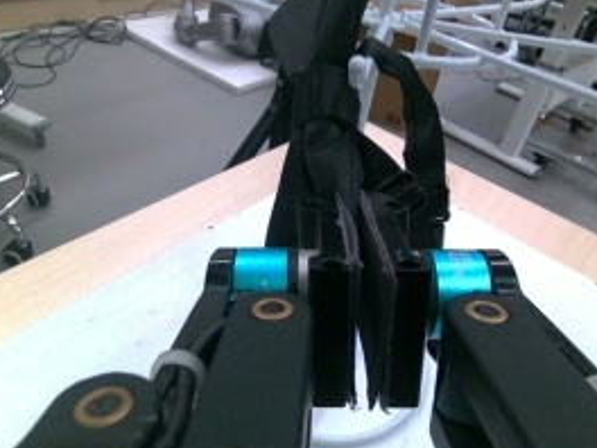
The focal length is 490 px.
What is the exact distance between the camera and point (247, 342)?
6.4 cm

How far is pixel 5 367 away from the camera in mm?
270

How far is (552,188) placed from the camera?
181.7 centimetres

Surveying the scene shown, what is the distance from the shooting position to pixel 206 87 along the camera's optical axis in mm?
2050

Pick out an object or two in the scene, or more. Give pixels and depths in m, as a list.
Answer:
- folded strap [329, 84]: 0.133 m

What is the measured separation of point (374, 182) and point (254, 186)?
0.349 metres

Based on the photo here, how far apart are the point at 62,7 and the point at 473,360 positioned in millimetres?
2723

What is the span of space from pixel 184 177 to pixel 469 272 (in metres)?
1.514

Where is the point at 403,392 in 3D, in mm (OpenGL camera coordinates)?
(18, -29, -86)

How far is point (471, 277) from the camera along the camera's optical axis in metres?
0.082

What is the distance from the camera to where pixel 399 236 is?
0.091m

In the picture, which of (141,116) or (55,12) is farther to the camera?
(55,12)

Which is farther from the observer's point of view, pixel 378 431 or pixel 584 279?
pixel 584 279

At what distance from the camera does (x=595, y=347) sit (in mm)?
346

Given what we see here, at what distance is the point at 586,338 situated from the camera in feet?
1.155

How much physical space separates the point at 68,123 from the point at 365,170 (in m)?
1.774

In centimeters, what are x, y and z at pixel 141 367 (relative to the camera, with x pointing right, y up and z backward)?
(-9.0, -8.2, -28.3)

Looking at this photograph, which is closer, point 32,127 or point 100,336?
point 100,336
